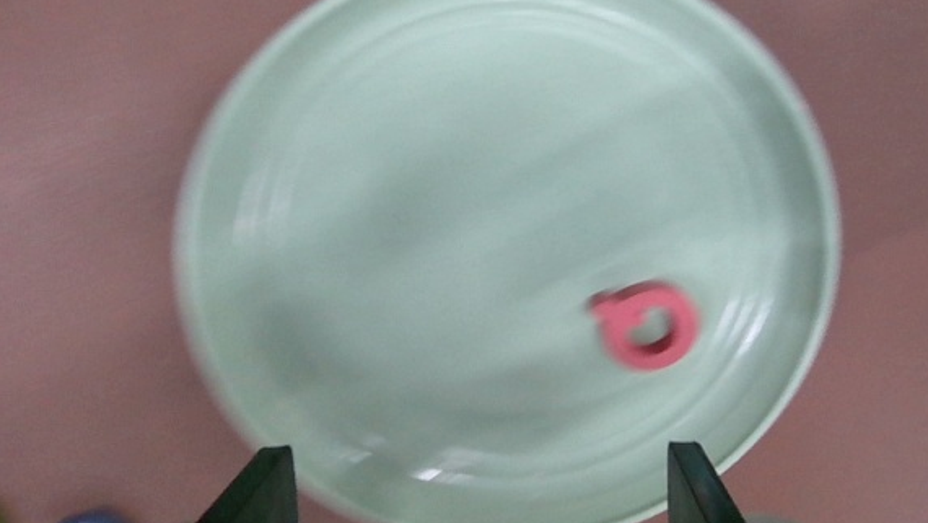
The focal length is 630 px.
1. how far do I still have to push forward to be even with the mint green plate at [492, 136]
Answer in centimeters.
4.3 centimeters
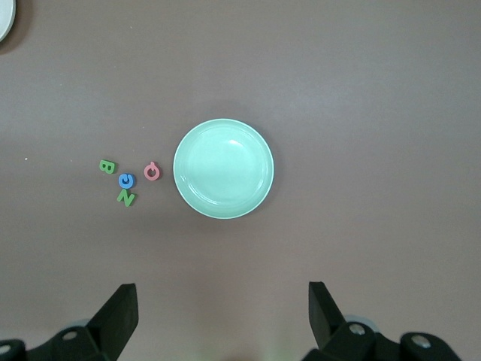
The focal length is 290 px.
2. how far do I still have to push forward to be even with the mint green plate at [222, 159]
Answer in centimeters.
43.5 centimeters
